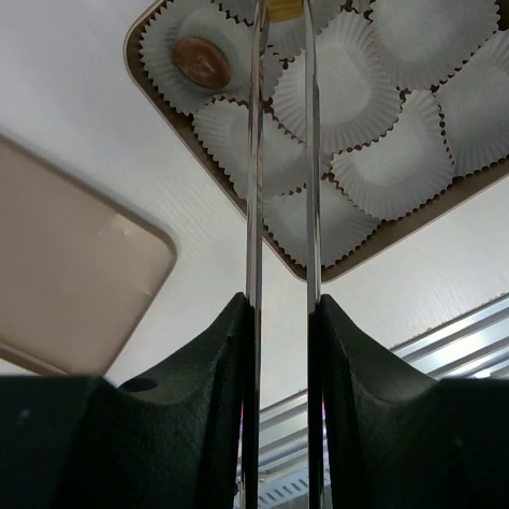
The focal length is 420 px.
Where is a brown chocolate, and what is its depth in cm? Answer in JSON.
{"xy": [199, 58], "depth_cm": 24.8}
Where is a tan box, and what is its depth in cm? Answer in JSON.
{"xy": [390, 237], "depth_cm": 27.5}
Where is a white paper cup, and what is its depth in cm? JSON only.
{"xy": [495, 105], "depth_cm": 26.7}
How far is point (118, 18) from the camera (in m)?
0.255
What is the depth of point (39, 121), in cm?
28.3
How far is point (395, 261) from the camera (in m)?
0.333
